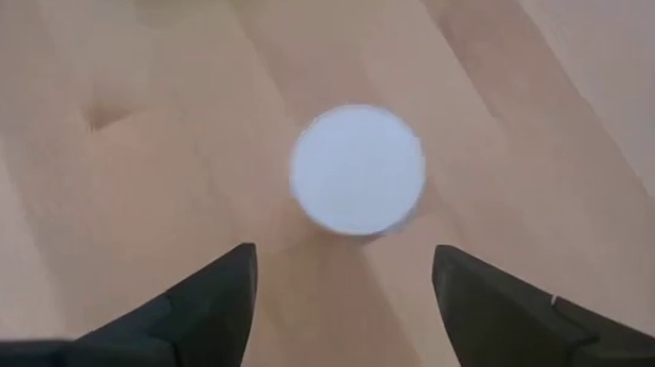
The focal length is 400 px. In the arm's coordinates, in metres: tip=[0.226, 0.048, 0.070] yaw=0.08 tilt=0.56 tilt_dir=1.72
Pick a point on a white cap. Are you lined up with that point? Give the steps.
White cap: at (359, 159)
Where the gripper would land: (336, 273)
Error right in the image: about 0.007 m
Error up in the image: about 0.040 m
Image right, in the arm's axes = (cos(yaw), sin(yaw)) = (cos(0.08), sin(0.08)) = (0.997, 0.080)
Image up, in the arm's axes = (-sin(yaw), cos(yaw)) = (-0.080, 0.997)
Move = error right * image right + error up * image up = 0.007 * (0.997, 0.080) + 0.040 * (-0.080, 0.997) = (0.004, 0.040) m
New position = tip + move = (0.226, 0.048) + (0.004, 0.040) = (0.230, 0.088) m
Distance to move = sqrt(0.004^2 + 0.040^2) = 0.040 m
Lined up (within 0.02 m)? 0.040 >= 0.02, so no
